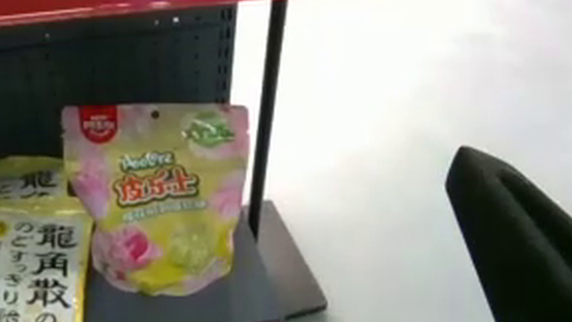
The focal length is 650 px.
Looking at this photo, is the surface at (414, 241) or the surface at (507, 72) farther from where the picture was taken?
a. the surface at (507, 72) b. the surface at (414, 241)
a
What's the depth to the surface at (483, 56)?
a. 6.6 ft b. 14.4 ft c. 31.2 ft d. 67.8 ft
a
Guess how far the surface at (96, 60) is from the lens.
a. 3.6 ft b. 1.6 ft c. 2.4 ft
c
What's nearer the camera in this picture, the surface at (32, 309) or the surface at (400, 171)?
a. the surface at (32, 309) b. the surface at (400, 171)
a
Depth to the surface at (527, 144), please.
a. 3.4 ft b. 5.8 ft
b
